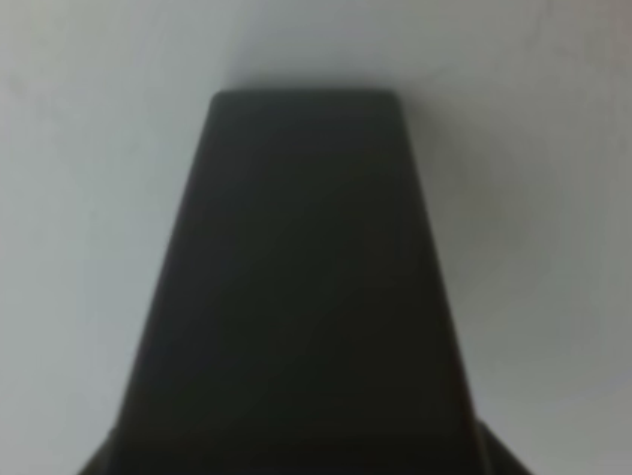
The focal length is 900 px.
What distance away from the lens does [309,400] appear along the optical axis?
0.284ft

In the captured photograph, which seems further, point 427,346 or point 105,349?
point 105,349

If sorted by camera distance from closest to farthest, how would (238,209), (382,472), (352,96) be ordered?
(382,472) → (238,209) → (352,96)

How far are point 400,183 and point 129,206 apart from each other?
0.228 ft

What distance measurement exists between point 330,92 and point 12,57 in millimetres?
57

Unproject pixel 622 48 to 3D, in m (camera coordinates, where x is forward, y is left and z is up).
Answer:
(0.159, -0.052, 0.032)

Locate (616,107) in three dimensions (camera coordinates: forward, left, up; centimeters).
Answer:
(16.4, -5.3, 2.3)

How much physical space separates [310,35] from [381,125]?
2.6 centimetres

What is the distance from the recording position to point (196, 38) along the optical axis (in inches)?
6.21

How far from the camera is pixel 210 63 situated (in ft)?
0.53

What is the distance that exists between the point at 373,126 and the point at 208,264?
4.6cm

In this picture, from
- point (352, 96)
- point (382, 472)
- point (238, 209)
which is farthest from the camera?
point (352, 96)

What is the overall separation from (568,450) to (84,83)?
13.1 cm

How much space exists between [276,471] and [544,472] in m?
0.14

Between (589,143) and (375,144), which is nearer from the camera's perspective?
(375,144)

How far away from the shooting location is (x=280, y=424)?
8.4cm

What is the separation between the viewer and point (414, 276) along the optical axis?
0.10 meters

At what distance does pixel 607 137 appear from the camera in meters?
0.17

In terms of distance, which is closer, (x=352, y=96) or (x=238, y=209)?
(x=238, y=209)

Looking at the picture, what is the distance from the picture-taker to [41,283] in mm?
184

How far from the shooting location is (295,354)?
92mm

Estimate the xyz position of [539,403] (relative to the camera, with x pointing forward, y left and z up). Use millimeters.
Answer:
(199, -48, -36)

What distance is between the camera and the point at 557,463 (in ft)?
0.68
